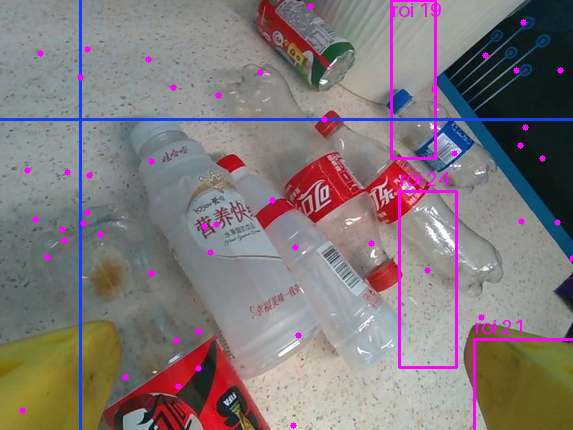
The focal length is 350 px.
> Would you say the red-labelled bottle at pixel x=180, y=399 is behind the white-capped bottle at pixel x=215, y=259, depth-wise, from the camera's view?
Nope.
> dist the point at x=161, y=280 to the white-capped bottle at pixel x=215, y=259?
Around 6.4 cm.
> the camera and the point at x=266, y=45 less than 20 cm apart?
Nope.
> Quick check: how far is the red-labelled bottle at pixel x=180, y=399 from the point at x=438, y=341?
27.0 cm or so.
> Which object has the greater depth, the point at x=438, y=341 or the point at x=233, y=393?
That's the point at x=438, y=341.
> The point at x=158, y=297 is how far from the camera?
About 25.5 cm from the camera.
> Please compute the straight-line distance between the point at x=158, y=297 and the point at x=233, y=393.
Looks like 9.9 cm.
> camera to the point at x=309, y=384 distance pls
Estimated at 27.3 cm.
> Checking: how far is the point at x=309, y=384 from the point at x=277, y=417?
Estimated: 3.5 cm.
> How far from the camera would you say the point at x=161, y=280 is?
The depth is 26.1 cm.
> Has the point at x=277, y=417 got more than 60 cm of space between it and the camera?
Nope.
